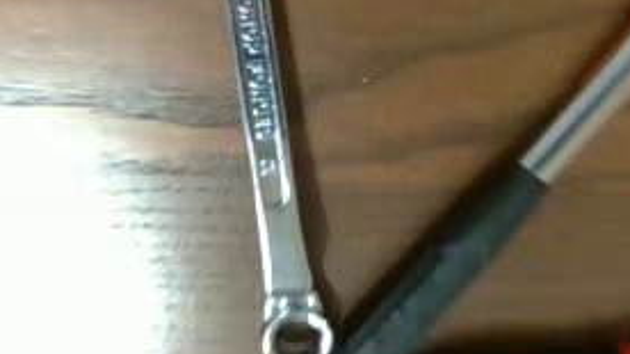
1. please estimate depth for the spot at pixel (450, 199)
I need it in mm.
189 mm.
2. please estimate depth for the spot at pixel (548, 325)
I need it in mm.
209 mm.
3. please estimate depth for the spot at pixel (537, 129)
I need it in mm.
182 mm.
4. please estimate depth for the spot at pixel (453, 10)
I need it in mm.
167 mm.
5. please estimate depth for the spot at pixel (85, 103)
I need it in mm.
168 mm.
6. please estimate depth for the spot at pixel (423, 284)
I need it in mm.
187 mm.
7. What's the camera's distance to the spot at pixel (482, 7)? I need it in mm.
167 mm.
